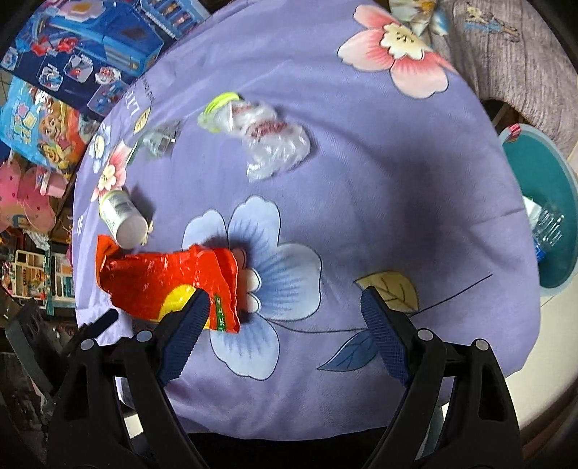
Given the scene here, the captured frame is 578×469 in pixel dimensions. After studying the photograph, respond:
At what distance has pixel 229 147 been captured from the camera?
0.23 m

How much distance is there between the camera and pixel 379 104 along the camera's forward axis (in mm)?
170

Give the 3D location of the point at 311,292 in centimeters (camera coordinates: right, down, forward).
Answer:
(2.0, 4.6, 16.5)

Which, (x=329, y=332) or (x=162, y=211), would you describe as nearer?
(x=329, y=332)

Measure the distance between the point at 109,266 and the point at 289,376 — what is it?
0.25 meters

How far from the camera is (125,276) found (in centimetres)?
22.0

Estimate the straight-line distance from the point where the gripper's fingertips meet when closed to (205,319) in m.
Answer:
0.05

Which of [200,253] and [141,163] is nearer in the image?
[200,253]

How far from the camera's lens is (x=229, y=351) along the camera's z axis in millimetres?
184

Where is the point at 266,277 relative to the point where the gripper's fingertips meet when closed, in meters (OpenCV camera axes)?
(-0.017, 0.002, 0.054)

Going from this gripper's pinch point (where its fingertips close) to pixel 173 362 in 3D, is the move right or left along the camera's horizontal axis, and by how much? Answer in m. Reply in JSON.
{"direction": "left", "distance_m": 0.044}

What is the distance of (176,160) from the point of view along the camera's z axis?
0.854 ft

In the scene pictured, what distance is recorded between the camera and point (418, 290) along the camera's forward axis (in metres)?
0.14

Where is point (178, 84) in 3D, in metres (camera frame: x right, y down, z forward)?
(-0.194, -0.267, 0.300)

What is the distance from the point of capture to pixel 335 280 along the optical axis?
0.16m

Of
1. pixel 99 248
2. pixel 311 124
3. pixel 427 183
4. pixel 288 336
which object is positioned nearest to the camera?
pixel 427 183

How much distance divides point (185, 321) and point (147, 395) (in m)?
0.04

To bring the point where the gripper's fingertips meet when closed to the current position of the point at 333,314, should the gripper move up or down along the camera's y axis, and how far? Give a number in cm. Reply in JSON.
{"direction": "down", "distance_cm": 2.5}

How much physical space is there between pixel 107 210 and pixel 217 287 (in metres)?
0.21

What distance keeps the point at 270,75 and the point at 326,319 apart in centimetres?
27.1

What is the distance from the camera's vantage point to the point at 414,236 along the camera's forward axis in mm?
143

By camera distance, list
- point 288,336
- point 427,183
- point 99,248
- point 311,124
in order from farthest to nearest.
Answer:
point 99,248 > point 311,124 > point 288,336 > point 427,183

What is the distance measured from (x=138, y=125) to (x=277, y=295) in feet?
1.20

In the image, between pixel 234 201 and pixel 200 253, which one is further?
pixel 234 201

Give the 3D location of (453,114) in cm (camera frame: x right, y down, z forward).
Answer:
(15.1, -10.7, 13.6)

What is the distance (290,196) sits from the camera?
186mm

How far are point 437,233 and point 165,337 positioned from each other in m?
0.18
